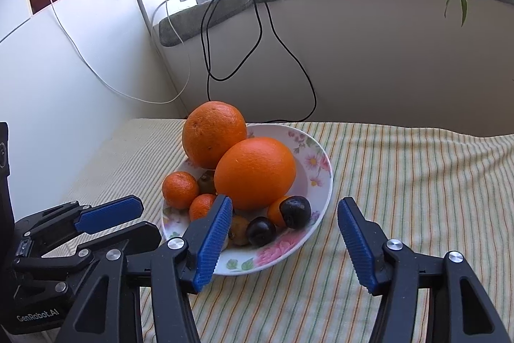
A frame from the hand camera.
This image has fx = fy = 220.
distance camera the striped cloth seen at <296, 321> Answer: 12.6 cm.
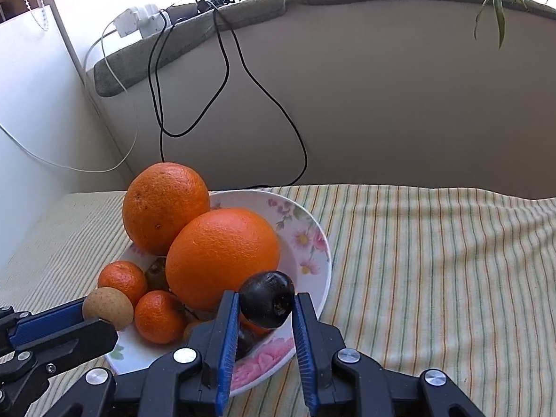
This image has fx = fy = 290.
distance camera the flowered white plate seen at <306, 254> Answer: 18.8 cm.
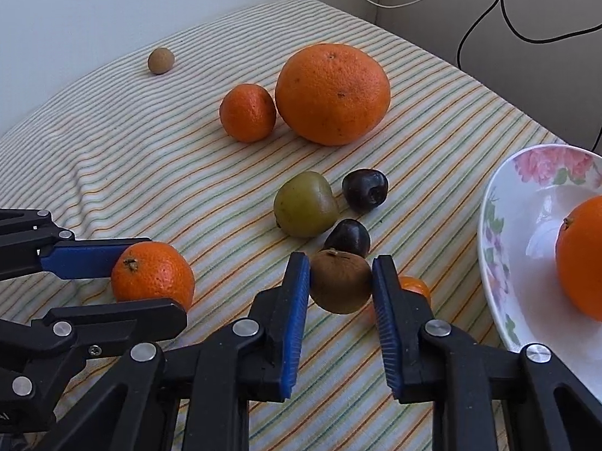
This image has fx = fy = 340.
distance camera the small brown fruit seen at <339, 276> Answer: 11.2 cm.
